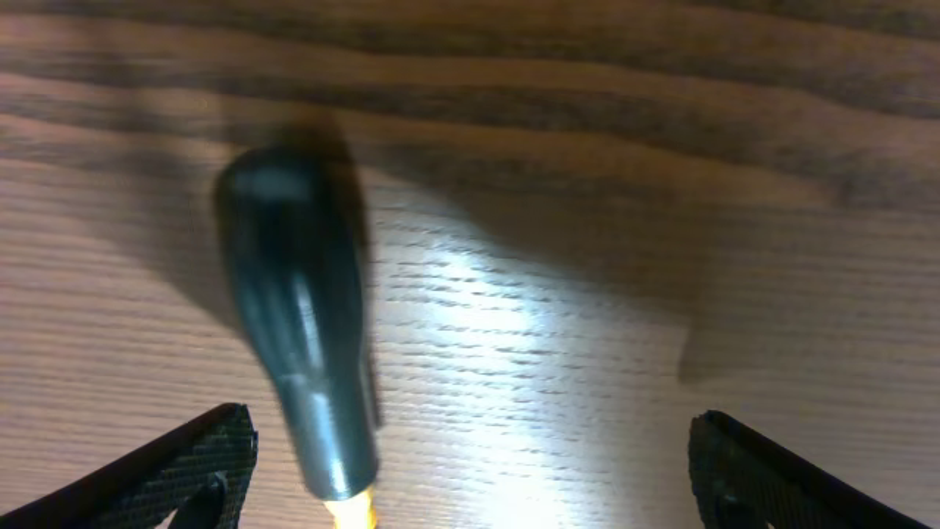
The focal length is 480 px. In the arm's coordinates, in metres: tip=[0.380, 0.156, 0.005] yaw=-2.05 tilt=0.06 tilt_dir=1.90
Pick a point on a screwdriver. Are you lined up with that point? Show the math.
Screwdriver: at (288, 241)
Where the gripper would land: (472, 378)
Offset right in the picture ≈ -0.029 m
Offset up in the picture ≈ 0.041 m
Picture right, in the arm's axes = (cos(yaw), sin(yaw)) = (cos(-2.05), sin(-2.05)) = (-0.461, -0.887)
Picture up, in the arm's axes = (-sin(yaw), cos(yaw)) = (0.887, -0.461)
Move = offset right × picture right + offset up × picture up = -0.029 × (-0.461, -0.887) + 0.041 × (0.887, -0.461) = (0.050, 0.007) m
Target = tip + move = (0.380, 0.156) + (0.050, 0.007) = (0.430, 0.163) m
Length of the move = √(0.050² + 0.007²) = 0.050 m
Lined up (within 0.02 m)? 0.050 ≥ 0.02, so no
